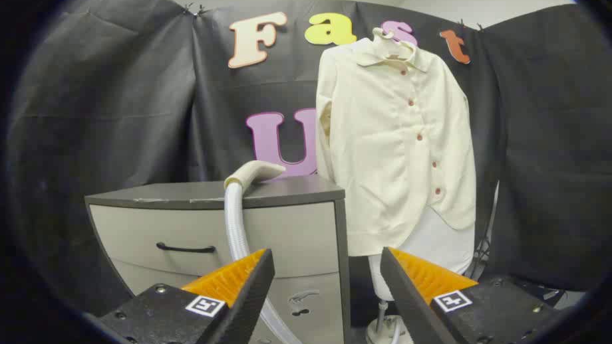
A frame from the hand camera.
The distance from the cream button-up shirt at pixel x=400, y=135 to the black handle at pixel x=185, y=248 is 49.7 cm.
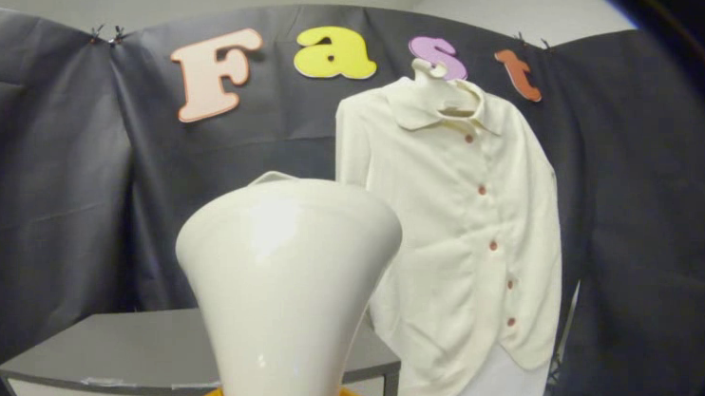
The distance from the bench at pixel x=117, y=351 to the surface at x=411, y=109 is 58.6 cm.
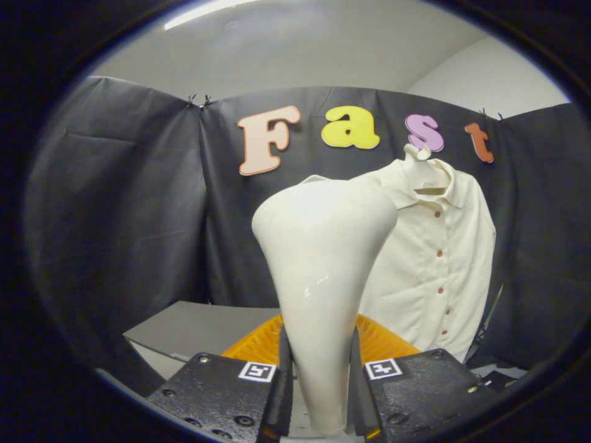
The distance from the cream-white garment steamer at pixel x=321, y=271 to the cream button-up shirt at pixel x=438, y=258 is 38.3 cm.
